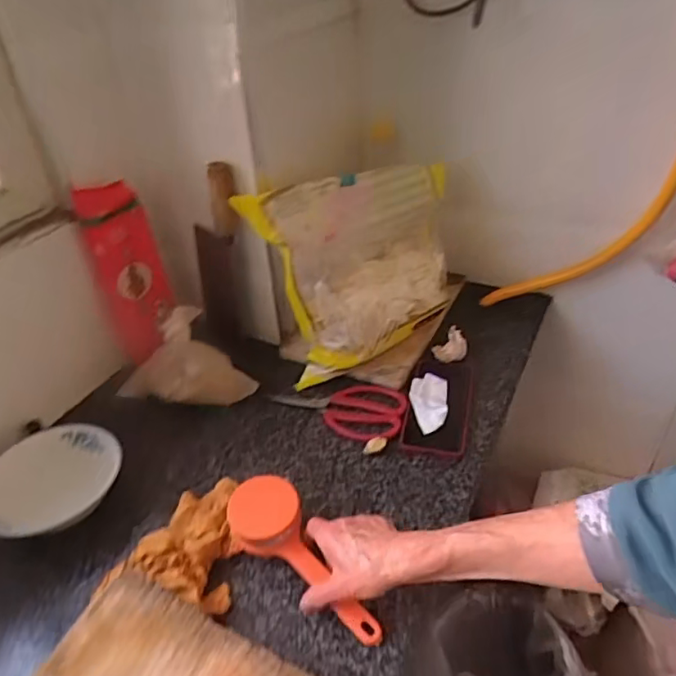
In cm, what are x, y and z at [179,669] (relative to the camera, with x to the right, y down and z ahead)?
(-12.7, 26.6, 45.7)

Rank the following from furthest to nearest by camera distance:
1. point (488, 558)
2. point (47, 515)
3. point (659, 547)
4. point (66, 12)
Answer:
point (66, 12), point (47, 515), point (488, 558), point (659, 547)

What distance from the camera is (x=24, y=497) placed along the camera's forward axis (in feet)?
2.019

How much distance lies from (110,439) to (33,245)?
0.253 metres

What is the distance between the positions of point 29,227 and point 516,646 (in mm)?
1013

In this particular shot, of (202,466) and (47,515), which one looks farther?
(202,466)

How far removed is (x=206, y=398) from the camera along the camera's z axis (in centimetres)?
77.0

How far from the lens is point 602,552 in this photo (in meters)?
0.403

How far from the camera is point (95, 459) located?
0.669 m

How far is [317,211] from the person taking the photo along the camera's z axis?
73.6 centimetres

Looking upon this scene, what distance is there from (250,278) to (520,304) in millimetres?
445

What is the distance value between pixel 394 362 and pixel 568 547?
41.9 cm

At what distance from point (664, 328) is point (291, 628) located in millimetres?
705

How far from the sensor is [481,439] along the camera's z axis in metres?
0.688

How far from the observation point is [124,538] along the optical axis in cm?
65.5

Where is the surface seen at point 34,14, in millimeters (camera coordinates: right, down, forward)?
(-448, -478, 839)

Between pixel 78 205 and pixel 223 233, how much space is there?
18.6cm

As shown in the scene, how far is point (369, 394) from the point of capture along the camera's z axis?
2.507ft

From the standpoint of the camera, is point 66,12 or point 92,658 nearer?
point 92,658

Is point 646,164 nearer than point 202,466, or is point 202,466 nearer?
point 202,466

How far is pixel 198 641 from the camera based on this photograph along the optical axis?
47.2 centimetres

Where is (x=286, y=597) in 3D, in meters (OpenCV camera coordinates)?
(-0.050, 0.251, 0.550)

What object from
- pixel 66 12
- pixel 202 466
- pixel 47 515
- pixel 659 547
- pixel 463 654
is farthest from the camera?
pixel 463 654
